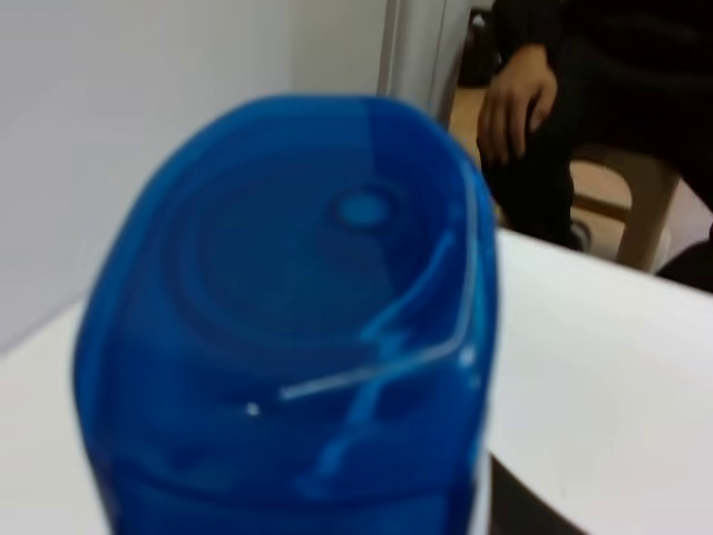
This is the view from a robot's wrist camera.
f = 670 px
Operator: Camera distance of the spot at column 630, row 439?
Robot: 339 millimetres.
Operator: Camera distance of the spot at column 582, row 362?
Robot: 385 millimetres.
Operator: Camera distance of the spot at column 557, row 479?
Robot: 316 millimetres.
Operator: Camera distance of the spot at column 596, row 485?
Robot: 315 millimetres.
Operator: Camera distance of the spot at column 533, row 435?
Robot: 337 millimetres.
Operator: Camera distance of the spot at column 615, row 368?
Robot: 383 millimetres.
